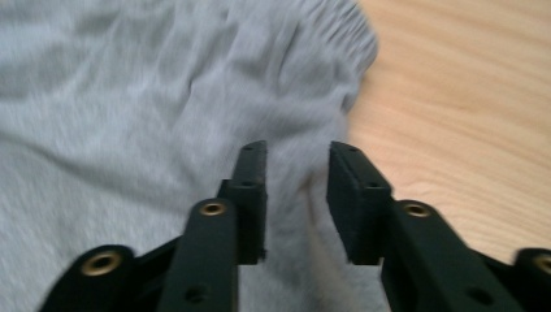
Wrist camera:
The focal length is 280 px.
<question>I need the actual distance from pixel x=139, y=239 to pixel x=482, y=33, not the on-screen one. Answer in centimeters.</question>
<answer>About 28.5 centimeters.</answer>
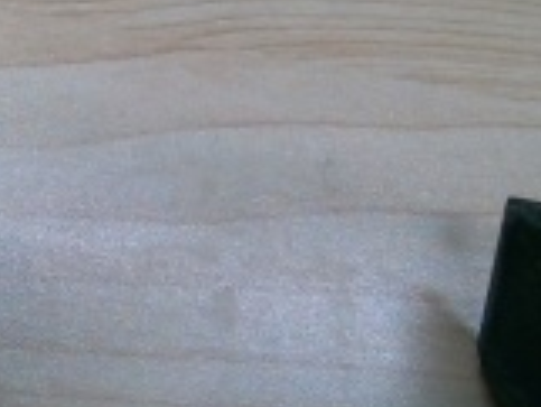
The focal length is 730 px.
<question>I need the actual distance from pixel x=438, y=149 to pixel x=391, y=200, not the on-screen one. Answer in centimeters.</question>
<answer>About 1.3 centimeters.</answer>
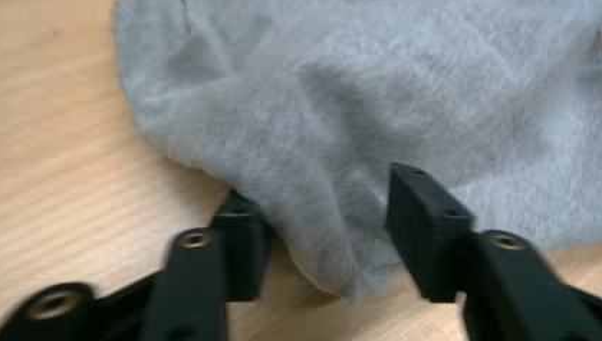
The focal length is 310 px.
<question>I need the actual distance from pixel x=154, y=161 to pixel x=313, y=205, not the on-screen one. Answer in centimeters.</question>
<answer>About 10.2 centimeters.</answer>
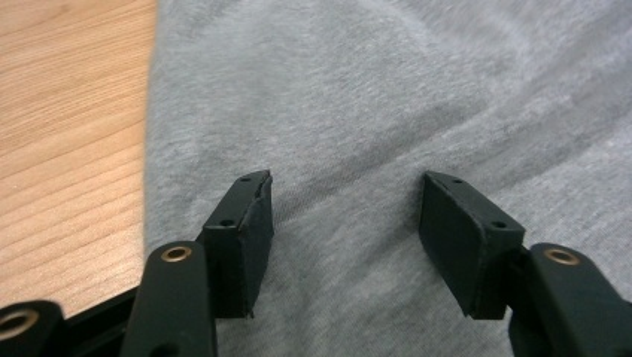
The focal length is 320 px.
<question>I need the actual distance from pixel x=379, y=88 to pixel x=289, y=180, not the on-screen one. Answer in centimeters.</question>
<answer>About 5.2 centimeters.</answer>
